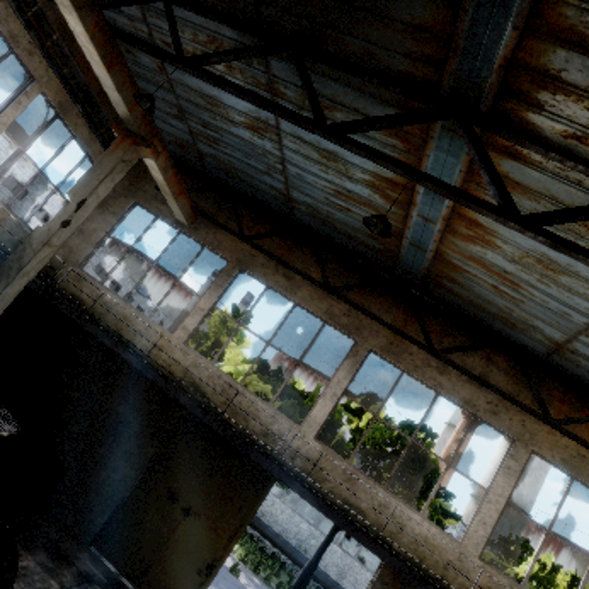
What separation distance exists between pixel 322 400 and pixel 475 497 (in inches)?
1699

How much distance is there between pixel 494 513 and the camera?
42.1 feet

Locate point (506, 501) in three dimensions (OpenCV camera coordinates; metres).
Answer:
(4.52, 4.38, 12.94)

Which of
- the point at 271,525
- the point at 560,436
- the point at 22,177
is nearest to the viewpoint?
the point at 560,436

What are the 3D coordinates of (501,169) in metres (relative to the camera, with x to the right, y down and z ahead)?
(3.24, -2.04, 8.82)

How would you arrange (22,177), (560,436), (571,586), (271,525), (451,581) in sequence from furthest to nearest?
(22,177) → (271,525) → (571,586) → (560,436) → (451,581)

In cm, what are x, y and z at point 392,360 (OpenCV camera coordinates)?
(234, 152, 1402)

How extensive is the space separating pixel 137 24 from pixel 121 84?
198cm

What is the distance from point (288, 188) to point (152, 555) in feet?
30.7

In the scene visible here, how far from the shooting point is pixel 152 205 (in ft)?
52.4

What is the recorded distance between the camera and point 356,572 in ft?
109

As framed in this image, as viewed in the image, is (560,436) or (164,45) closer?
(164,45)

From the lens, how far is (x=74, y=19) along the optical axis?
8.46m

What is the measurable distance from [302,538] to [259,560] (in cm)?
608

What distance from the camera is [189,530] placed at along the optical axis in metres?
13.3

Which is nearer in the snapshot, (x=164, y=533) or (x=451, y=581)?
(x=451, y=581)

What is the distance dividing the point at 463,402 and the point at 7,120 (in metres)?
12.6

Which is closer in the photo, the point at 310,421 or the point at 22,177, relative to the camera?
the point at 310,421

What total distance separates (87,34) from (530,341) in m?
11.6

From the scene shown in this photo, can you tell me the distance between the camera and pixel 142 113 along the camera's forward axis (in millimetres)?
11023

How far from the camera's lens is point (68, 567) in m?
11.3

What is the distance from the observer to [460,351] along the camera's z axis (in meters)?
13.9

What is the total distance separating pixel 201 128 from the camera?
44.9ft
